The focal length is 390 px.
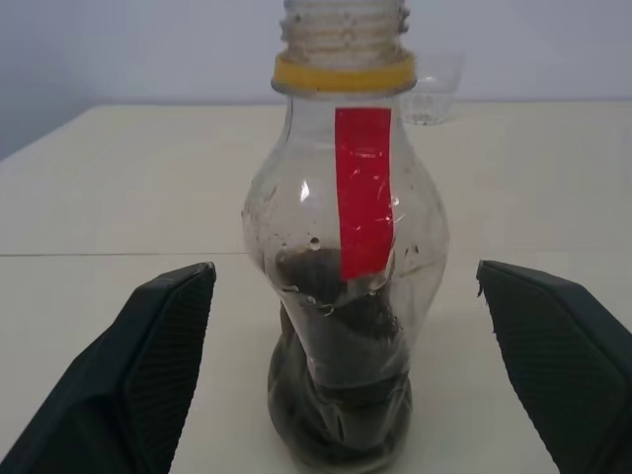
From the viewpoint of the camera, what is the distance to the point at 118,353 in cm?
6.1

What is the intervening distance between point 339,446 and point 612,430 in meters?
0.082

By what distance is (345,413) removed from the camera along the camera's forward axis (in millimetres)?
115

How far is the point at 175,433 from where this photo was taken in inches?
2.80

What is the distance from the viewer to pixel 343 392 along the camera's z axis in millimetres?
111

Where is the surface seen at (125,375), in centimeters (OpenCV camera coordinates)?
(-2.9, 2.0, 5.9)

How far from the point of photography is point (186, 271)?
0.296 ft

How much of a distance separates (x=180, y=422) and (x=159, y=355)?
0.016m

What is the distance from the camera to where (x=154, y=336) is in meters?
0.066

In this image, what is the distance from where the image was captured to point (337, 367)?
107 mm

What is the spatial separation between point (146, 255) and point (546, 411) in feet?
0.756

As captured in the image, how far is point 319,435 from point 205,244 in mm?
157

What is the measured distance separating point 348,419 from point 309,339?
31mm

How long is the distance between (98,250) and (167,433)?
0.721ft

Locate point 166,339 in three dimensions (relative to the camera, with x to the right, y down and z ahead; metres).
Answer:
(-0.027, 0.018, 0.070)

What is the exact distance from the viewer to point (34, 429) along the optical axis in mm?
55

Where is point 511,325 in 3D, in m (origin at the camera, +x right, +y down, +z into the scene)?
(0.044, 0.019, 0.087)

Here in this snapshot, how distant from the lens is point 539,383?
0.247ft
